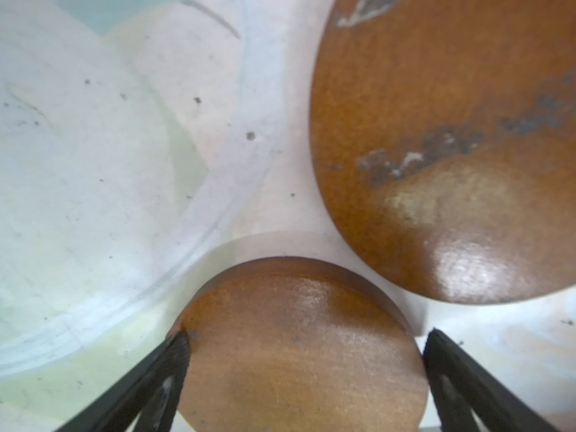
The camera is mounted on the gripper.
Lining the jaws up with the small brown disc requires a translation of 0.2 cm left and 0.1 cm down.
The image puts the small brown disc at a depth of 9.2 cm.
